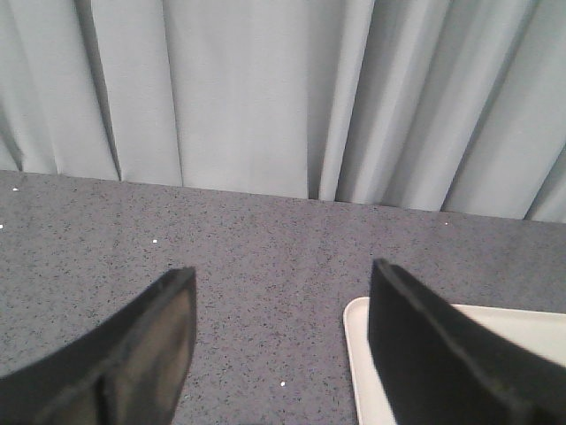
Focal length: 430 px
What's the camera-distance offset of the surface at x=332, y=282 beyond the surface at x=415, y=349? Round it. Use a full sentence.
How much farther the surface at x=332, y=282 is than the surface at x=415, y=349 from the camera: 17 inches.

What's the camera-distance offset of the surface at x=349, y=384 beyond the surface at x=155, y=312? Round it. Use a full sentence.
How much farther the surface at x=349, y=384 is than the surface at x=155, y=312 from the camera: 13 inches.

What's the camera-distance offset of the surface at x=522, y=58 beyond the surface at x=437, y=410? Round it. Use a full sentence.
How much farther the surface at x=522, y=58 is than the surface at x=437, y=410 from the camera: 20 inches.

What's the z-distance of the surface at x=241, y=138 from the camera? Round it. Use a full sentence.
In camera coordinates, the surface at x=241, y=138 has a depth of 24 inches.

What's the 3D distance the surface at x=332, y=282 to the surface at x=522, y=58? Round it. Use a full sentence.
The estimated distance from the surface at x=522, y=58 to the surface at x=332, y=282 is 16 inches.

